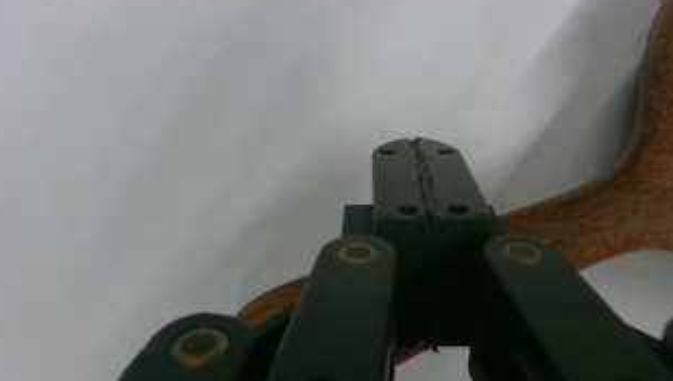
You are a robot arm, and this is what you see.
For the point at 245,325 versus the point at 155,305, closer to the camera is the point at 245,325.
The distance from the camera to the point at 212,177 is 13.1 centimeters.
Of the point at 495,301 and the point at 560,120, the more distant from the viewpoint is the point at 560,120.
distance from the point at 231,38 to the point at 212,177 is roughly 3.7 centimeters
The z-distance from the camera to the point at 231,38 is 12.7 centimeters.
The Euclidean distance from the point at 155,305 to the point at 181,247 measures 1.8 centimeters.
